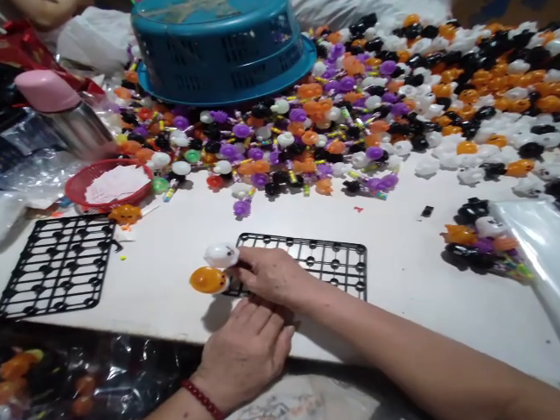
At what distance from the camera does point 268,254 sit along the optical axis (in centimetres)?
33.2

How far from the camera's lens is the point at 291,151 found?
51.2 cm

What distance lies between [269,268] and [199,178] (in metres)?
0.315

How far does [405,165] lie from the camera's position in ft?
1.870

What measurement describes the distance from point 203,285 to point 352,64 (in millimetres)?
607

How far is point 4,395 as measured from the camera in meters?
0.365

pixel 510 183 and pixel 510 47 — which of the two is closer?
pixel 510 183

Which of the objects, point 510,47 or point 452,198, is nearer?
point 452,198

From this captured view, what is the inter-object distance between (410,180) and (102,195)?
57.4 centimetres

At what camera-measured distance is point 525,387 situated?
0.733ft

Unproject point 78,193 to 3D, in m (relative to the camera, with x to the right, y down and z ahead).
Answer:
(-0.361, -0.041, 0.482)

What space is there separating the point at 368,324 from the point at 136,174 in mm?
469

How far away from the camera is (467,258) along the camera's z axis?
0.405 m

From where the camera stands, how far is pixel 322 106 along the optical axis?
517mm

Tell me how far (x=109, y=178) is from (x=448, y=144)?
2.225 feet

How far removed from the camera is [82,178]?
485 mm

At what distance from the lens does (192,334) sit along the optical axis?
0.352m

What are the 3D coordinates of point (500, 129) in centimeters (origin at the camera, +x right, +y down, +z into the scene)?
(48.4, -23.7, 61.0)

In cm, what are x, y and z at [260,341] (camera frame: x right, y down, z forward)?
(-2.3, 20.0, 31.3)

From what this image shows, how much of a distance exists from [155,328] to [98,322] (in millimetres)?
77
